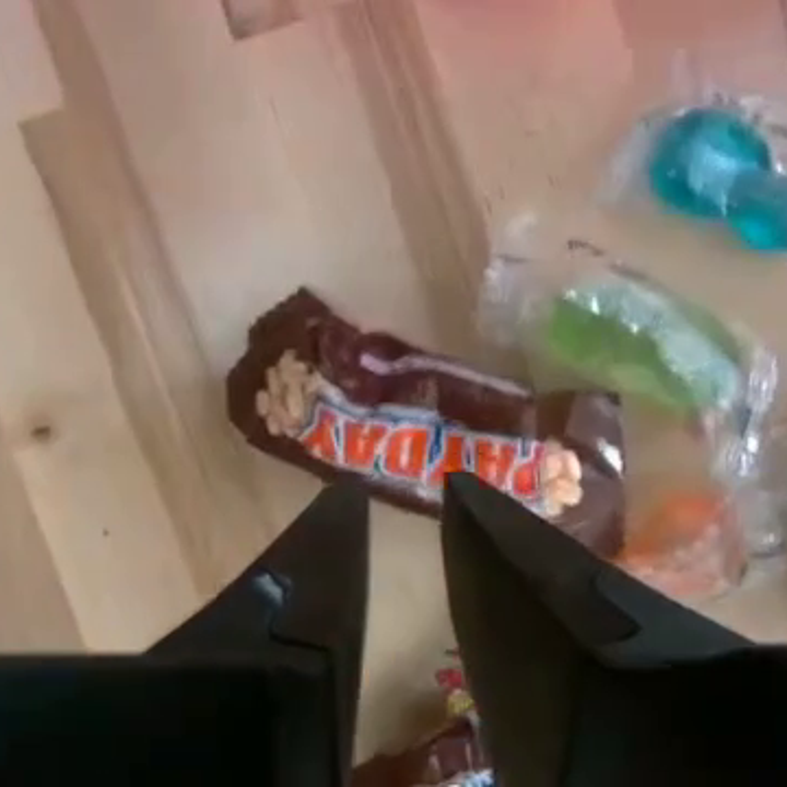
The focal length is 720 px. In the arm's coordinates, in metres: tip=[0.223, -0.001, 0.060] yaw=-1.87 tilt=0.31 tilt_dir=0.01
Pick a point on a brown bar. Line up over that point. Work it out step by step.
Brown bar: at (420, 438)
Spot straight below the gripper: (423, 461)
Gap right in the image ≈ -0.001 m
Gap up in the image ≈ 0.005 m
Image right, in the arm's axes = (cos(yaw), sin(yaw)) = (cos(-1.87), sin(-1.87)) = (-0.295, -0.956)
Image up, in the arm's axes = (-sin(yaw), cos(yaw)) = (0.956, -0.295)
Move = gap right × image right + gap up × image up = -0.001 × (-0.295, -0.956) + 0.005 × (0.956, -0.295) = (0.005, -0.001) m
Target = tip + move = (0.223, -0.001) + (0.005, -0.001) = (0.228, -0.002) m
Distance to move = √(0.005² + (-0.001)²) = 0.005 m
Lined up before the move (within 0.02 m)? 0.005 < 0.02, so yes
